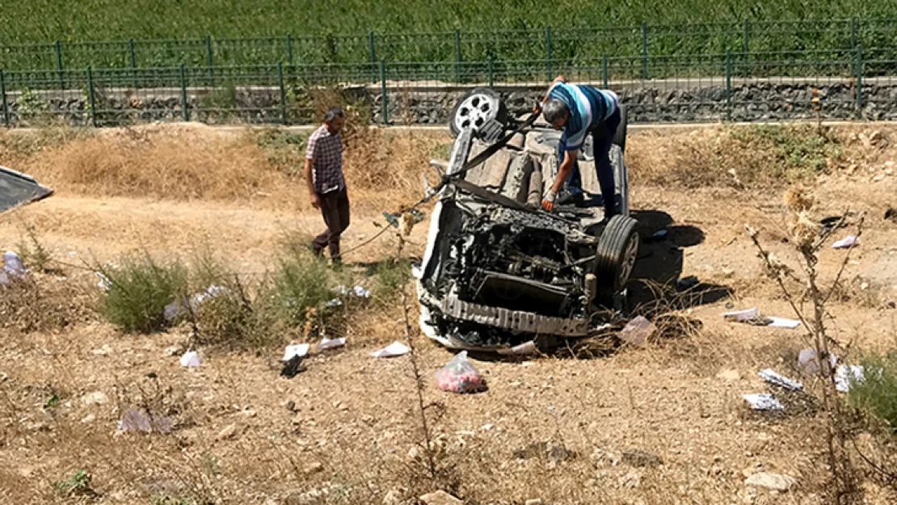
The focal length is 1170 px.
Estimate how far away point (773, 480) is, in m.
6.715
